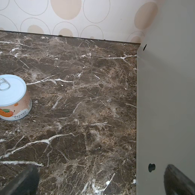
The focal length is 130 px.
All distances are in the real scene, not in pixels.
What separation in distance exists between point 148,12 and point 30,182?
2.149 feet

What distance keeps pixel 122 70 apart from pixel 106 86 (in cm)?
10.7

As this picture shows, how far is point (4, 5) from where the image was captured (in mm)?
421

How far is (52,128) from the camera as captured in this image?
30.5 cm

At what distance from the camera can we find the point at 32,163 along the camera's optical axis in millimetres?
259

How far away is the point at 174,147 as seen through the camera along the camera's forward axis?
20.0 centimetres

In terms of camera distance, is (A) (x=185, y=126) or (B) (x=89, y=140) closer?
(A) (x=185, y=126)

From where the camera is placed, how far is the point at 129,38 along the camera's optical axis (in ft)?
2.022

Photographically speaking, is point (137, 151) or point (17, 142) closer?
point (17, 142)

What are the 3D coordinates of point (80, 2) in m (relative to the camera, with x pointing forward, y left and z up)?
(0.463, 0.059, 0.315)

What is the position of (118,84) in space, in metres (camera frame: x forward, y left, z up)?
(0.432, -0.073, 0.041)

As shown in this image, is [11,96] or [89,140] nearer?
[11,96]

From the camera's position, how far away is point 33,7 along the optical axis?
17.41 inches

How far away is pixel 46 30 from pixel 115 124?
428 mm

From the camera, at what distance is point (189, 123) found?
184 mm

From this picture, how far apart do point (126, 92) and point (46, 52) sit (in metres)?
0.296

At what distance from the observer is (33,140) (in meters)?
0.283
